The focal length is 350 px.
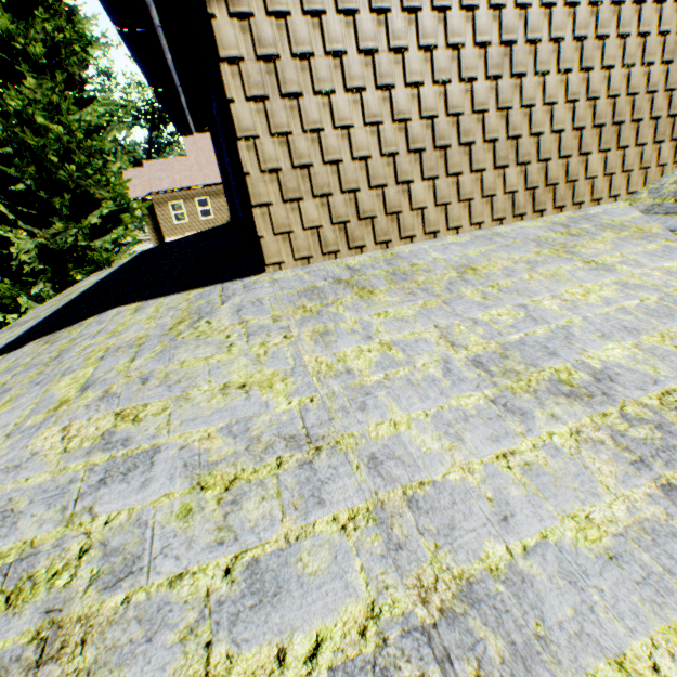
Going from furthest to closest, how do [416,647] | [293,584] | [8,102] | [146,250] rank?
1. [146,250]
2. [8,102]
3. [293,584]
4. [416,647]

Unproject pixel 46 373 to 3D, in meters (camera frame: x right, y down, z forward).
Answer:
(-2.70, 0.32, 3.18)

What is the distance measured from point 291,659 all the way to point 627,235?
484cm

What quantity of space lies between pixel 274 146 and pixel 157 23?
9.87 ft

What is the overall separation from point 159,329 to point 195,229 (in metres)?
28.5

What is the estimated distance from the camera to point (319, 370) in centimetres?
233

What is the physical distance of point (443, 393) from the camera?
208 centimetres

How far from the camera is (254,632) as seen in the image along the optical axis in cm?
121

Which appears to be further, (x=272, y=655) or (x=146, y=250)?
(x=146, y=250)

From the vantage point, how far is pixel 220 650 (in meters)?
1.17

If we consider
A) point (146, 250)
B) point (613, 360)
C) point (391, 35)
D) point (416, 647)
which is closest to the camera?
point (416, 647)

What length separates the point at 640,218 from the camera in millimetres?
4269

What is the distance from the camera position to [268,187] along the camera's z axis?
3.43 m

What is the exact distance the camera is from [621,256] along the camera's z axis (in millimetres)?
3445

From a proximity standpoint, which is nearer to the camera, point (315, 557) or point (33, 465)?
point (315, 557)

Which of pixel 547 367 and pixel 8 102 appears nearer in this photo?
pixel 547 367

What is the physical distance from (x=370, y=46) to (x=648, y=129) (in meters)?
3.98

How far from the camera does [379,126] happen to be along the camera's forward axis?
11.6ft

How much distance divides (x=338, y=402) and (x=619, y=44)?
5340 mm

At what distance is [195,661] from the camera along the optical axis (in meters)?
1.15

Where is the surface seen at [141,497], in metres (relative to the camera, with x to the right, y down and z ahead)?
(-0.95, 0.77, 1.66)

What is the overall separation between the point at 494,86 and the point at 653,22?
2.22m

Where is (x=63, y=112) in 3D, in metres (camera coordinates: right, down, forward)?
(-9.12, -7.49, 11.50)
